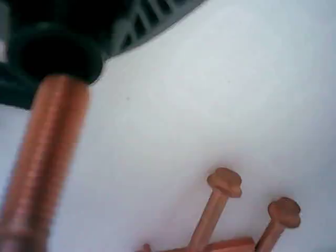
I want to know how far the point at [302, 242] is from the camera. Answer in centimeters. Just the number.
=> 18.2
